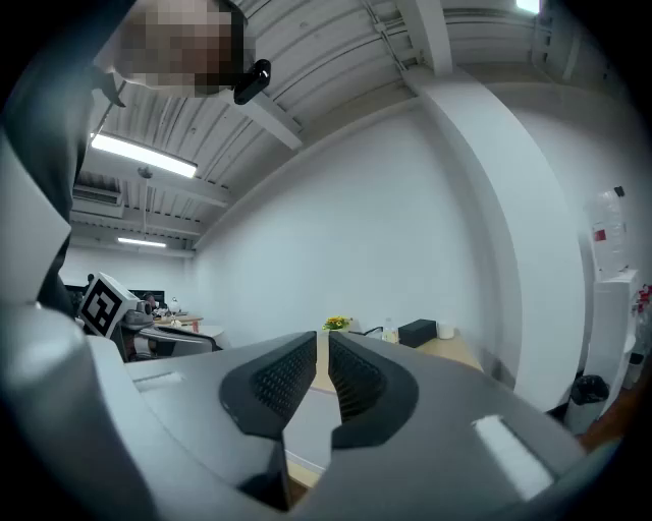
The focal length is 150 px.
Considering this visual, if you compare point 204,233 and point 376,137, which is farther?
point 204,233

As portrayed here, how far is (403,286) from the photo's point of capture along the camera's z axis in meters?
1.003

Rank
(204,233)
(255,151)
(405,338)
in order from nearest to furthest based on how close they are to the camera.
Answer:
(405,338) < (255,151) < (204,233)

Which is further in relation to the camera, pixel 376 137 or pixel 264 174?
pixel 264 174

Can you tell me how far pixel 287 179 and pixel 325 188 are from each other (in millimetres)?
609

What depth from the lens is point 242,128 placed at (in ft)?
4.472

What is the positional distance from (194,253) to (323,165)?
4.526m

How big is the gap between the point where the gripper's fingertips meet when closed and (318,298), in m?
1.296

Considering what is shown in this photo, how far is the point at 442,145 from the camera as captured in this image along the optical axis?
0.895 m

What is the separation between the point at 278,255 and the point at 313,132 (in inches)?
57.94

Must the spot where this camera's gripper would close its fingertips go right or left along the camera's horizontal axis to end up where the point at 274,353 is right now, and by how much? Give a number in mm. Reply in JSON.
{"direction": "left", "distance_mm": 19}

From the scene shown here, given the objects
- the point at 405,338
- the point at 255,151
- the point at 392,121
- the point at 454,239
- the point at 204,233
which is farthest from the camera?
the point at 204,233

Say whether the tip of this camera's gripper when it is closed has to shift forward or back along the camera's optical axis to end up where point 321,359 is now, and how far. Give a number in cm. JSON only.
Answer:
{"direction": "forward", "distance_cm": 65.5}

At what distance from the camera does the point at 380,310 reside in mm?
1067

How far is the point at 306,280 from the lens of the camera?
1451 mm

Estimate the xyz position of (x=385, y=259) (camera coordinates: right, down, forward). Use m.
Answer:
(0.444, 0.022, 1.090)

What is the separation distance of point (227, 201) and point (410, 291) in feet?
9.329

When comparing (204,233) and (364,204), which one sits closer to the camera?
(364,204)

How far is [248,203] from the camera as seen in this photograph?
7.058 ft

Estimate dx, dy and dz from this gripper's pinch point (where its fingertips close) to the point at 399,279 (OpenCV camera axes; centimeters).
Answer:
(53.6, 10.6, 91.6)

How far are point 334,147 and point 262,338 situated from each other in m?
2.416

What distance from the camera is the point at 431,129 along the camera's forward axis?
935 millimetres

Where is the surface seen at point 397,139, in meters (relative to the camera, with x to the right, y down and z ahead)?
(0.638, -1.038, 1.084)

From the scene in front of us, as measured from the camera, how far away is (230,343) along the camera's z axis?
2206 mm

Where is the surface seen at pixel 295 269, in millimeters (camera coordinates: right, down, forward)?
(-301, 123, 1531)

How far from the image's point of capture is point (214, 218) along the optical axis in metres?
2.732

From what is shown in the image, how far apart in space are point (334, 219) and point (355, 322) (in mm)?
893
